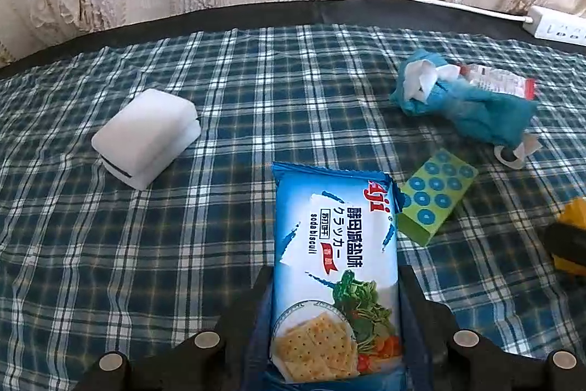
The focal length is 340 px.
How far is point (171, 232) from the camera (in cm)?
16.5
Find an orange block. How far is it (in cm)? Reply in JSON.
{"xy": [582, 213], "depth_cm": 15.3}
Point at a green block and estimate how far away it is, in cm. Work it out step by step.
Pixel: (433, 191)
Edge pixels: (409, 179), (452, 210)
Size in pixels = √((452 − 409)² + (210 − 179)²) = 53 px
Actual size ≈ 2.9 cm
Depth = focal length × actual size ÷ size in pixels = 340 × 2.9 ÷ 53 = 18.6 cm
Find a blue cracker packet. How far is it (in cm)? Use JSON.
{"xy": [335, 369], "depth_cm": 9.4}
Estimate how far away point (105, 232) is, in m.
0.16
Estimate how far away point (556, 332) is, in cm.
14.2
